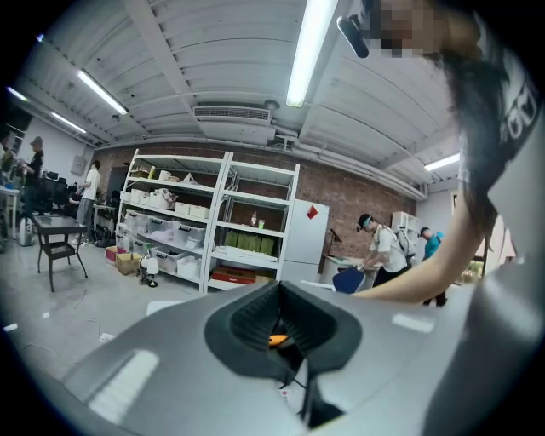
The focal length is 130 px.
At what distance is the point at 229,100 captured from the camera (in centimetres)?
160.3

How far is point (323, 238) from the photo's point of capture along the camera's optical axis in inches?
69.14

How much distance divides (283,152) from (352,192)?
66.38 inches

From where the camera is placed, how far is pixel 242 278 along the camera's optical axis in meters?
1.74

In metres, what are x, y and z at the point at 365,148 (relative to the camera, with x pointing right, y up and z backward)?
(1.832, 1.402, -2.118)

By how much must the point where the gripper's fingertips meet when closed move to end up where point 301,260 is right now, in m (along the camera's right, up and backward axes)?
(0.346, -0.546, -1.614)

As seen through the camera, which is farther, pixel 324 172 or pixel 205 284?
pixel 324 172

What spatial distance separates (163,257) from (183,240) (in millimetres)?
392

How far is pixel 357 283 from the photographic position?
101.4cm

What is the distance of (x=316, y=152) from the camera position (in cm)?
207.8

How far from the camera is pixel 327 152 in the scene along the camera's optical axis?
2059mm

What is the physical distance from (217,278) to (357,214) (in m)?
2.88

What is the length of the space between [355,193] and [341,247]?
1.20 meters

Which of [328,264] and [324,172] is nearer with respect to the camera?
[328,264]

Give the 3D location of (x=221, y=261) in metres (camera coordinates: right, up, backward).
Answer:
(-0.960, -0.782, -2.129)

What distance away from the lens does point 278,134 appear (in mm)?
2043

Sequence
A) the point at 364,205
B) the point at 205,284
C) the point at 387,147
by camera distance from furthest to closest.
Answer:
the point at 364,205 > the point at 387,147 > the point at 205,284

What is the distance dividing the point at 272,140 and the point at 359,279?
2556 mm

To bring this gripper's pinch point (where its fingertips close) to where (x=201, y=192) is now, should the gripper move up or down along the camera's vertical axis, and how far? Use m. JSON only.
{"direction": "up", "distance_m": 0.474}

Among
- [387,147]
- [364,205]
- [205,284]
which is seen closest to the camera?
[205,284]

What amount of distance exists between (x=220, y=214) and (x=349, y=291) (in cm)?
219.5

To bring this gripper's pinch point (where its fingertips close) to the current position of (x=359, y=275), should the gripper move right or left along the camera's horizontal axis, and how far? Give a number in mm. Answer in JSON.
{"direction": "right", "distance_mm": 806}

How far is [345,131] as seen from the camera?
1.87 m

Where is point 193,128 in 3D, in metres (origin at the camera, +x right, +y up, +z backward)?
(-1.890, 2.063, -2.317)

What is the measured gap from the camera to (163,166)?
2.08m

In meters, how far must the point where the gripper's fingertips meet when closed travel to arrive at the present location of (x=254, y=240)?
1.84

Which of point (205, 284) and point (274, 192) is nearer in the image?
point (205, 284)
